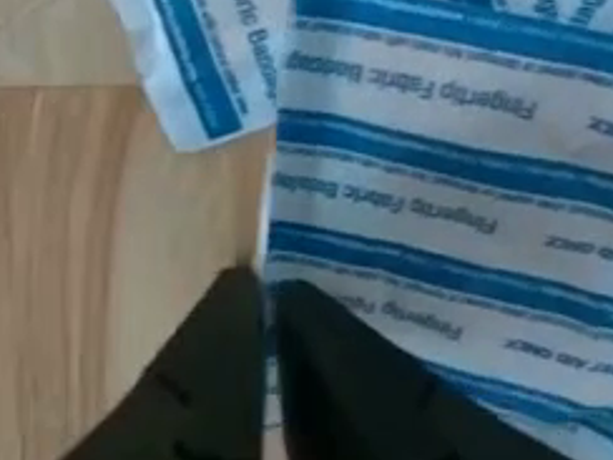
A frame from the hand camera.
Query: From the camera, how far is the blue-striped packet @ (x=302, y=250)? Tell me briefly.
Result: The blue-striped packet @ (x=302, y=250) appears at a camera distance of 105 millimeters.
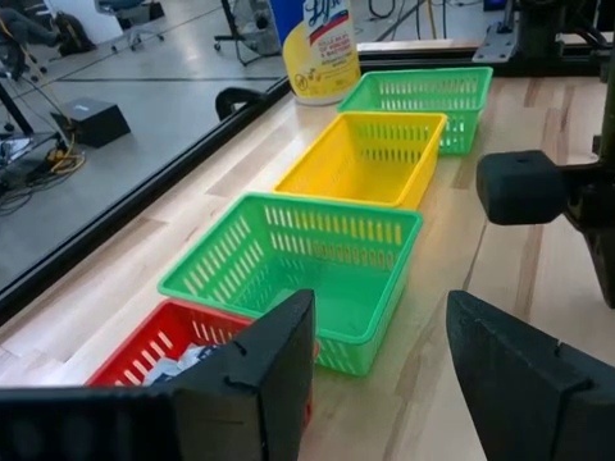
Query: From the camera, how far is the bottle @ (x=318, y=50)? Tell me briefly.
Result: The bottle @ (x=318, y=50) appears at a camera distance of 559 millimeters.
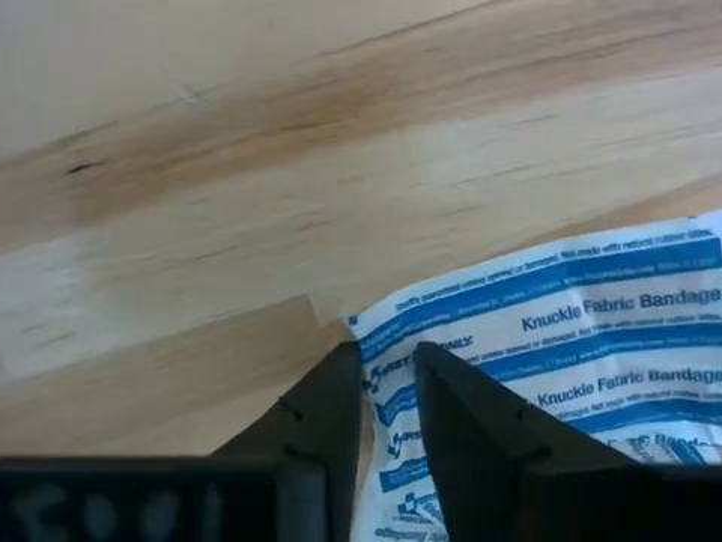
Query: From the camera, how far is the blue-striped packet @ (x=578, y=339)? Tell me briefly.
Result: The blue-striped packet @ (x=578, y=339) appears at a camera distance of 105 millimeters.
